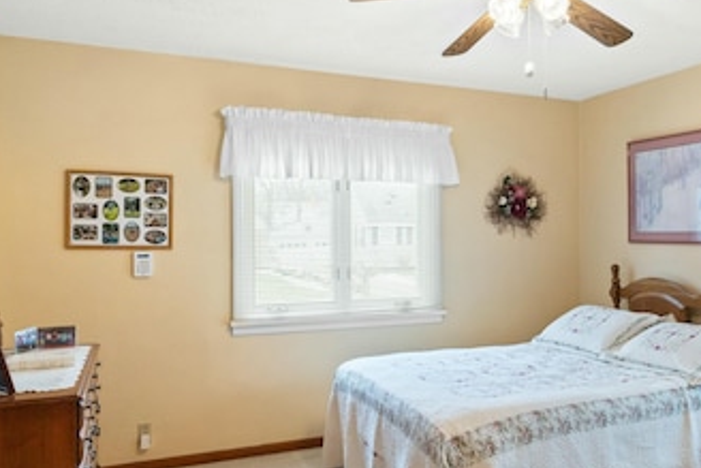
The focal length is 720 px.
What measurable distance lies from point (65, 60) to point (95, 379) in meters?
1.84

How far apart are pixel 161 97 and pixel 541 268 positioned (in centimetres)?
286

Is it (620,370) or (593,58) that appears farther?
(593,58)

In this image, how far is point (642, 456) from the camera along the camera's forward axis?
3029 mm

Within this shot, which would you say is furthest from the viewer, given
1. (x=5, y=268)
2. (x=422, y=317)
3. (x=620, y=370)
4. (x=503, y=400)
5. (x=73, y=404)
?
(x=422, y=317)

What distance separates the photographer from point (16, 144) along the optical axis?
4.30 m

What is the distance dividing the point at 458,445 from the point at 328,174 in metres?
2.38

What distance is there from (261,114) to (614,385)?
2.68 metres

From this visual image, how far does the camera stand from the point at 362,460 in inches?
145

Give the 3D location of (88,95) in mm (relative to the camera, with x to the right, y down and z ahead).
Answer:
(-1426, -747, 4416)

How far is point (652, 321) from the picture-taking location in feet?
13.7

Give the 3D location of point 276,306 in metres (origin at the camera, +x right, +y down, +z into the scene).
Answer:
(-0.46, 0.48, 4.74)

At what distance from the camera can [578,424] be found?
2960 millimetres

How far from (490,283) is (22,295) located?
117 inches

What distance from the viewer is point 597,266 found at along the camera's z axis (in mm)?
5279

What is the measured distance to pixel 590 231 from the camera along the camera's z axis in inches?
211

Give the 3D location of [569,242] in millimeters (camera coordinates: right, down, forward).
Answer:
(1715, 65, 5477)

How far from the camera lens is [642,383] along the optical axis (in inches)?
129

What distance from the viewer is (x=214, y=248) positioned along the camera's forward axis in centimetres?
460

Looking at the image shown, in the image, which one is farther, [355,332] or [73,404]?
[355,332]

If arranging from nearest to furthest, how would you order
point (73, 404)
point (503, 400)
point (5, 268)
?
point (73, 404), point (503, 400), point (5, 268)

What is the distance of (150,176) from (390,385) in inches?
77.6

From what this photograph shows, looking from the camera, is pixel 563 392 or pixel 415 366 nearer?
pixel 563 392
